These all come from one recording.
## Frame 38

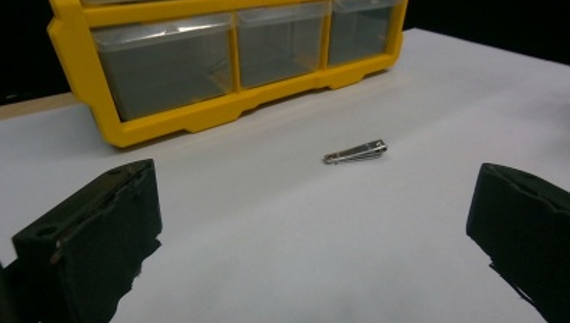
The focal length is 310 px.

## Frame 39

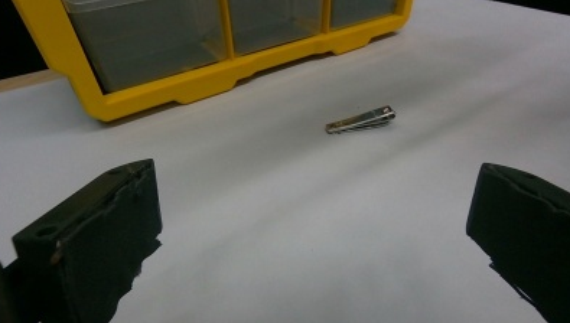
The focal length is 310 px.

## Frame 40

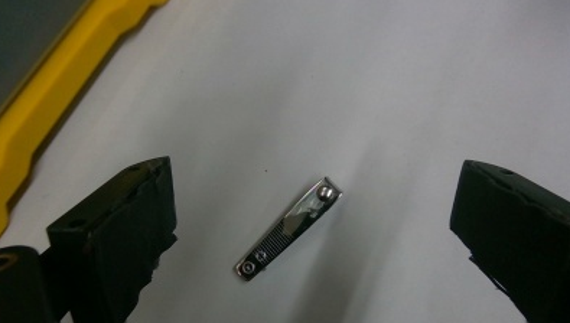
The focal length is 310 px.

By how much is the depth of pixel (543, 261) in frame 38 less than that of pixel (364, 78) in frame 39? 25.9 cm.
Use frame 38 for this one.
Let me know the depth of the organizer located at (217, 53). Approximately 29.9 cm.
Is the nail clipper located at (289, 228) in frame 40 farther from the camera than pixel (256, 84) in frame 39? No.
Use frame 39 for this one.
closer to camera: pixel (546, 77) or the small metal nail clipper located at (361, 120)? The small metal nail clipper located at (361, 120).
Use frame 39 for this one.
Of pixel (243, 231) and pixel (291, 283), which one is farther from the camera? Pixel (243, 231).
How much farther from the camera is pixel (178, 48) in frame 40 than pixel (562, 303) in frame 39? 10.9 cm.
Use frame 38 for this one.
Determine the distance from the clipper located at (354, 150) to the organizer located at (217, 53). Approximately 15.8 cm.
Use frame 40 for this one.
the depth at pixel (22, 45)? Approximately 13.2 cm.
